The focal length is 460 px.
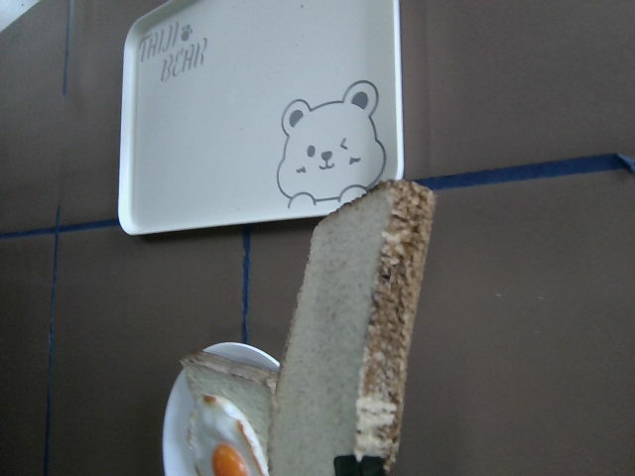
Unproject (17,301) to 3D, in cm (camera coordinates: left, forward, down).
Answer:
(48.5, 73.7, 10.6)

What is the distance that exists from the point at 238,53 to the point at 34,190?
472 mm

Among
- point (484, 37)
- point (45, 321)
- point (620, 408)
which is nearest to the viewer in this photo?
point (620, 408)

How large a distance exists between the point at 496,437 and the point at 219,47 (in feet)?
1.448

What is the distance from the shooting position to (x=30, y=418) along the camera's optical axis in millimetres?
677

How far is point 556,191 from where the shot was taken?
0.287 m

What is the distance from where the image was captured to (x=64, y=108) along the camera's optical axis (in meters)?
0.694

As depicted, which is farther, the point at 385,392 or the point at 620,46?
the point at 620,46

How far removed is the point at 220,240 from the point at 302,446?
0.335 metres

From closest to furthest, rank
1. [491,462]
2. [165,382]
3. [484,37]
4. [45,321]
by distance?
[491,462] < [484,37] < [165,382] < [45,321]

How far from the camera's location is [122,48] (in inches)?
24.03

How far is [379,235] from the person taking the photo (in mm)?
142

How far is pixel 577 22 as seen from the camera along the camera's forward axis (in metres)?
0.287

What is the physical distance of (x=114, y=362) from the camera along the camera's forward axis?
0.556m

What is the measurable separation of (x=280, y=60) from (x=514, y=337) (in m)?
0.313

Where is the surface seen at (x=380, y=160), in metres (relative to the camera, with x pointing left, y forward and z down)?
(-0.048, 0.358, -0.060)

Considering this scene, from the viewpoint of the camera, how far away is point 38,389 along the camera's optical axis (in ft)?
2.190

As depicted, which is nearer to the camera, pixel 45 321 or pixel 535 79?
pixel 535 79

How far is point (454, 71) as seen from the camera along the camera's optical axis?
331 millimetres

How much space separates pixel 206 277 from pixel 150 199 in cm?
13.5

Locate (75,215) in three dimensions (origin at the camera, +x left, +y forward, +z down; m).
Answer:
(0.342, 0.647, -0.029)

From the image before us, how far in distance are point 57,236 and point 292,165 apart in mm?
449

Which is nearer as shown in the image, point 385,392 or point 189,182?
point 385,392
